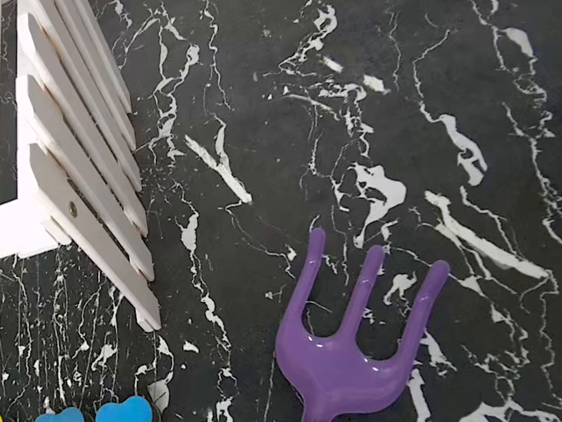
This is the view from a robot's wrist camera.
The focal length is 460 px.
Given the spot at pixel (454, 208) and the spot at pixel (283, 74), the farther one from the lens is the spot at pixel (283, 74).
As the crow flies, the spot at pixel (384, 252) to the spot at pixel (283, 74) is 165 mm.
The spot at pixel (185, 174) sits 355 mm from the camera.
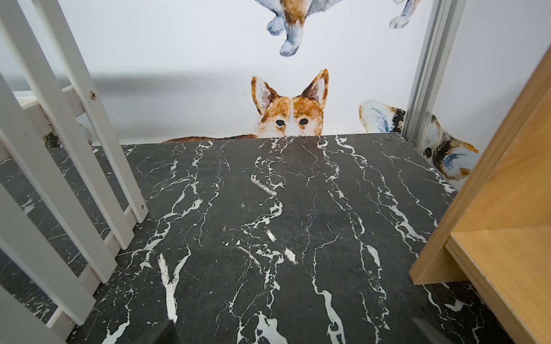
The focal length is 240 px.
Given the spot at pixel (375, 268) and the spot at pixel (228, 158), the farther one from the lens is the spot at pixel (228, 158).
As the crow flies, the spot at pixel (456, 13) to the spot at pixel (375, 268) is 394 mm.
The spot at pixel (119, 251) sits 269 mm from the camera.
